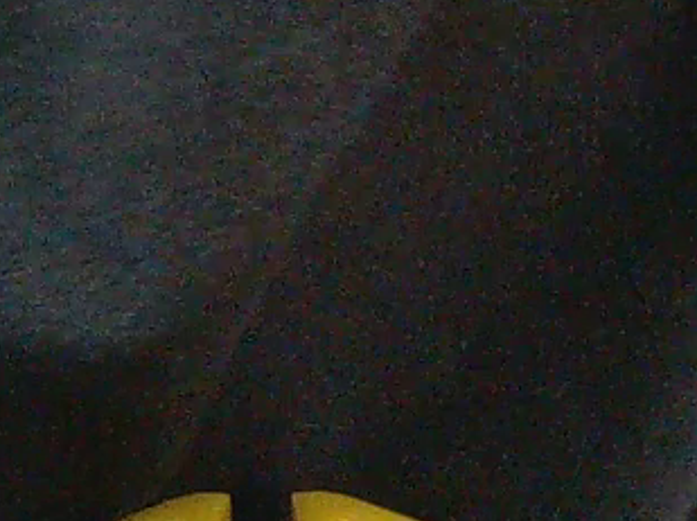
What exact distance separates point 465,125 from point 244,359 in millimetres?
43

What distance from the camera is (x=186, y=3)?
0.086 meters

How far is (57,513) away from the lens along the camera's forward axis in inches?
3.28

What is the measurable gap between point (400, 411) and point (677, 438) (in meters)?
0.045

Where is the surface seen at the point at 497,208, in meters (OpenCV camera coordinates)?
(0.020, -0.007, 0.122)

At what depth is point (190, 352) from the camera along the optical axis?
0.299ft

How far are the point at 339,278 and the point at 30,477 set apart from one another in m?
0.042

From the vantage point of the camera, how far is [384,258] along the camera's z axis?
11.0 cm

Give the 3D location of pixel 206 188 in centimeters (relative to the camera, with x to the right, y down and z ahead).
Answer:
(-1.5, -0.7, 9.0)

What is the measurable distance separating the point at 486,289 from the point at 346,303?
24 mm

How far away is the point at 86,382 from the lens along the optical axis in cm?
8.3

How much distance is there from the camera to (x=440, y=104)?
11.3cm

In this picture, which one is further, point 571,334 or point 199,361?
point 571,334

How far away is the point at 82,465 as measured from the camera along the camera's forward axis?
84 mm

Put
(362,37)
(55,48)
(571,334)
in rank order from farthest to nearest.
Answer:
1. (571,334)
2. (362,37)
3. (55,48)

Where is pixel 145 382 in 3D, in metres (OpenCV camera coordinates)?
(-0.020, 0.012, 0.088)

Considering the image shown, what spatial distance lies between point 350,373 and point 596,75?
0.057 metres

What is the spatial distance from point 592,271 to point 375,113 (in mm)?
44

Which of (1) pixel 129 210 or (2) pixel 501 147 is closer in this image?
(1) pixel 129 210

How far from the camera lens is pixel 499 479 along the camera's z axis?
122 mm

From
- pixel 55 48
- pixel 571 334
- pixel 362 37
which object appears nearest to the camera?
pixel 55 48

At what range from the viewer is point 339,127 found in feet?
0.335

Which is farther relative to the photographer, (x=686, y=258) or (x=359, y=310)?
(x=686, y=258)
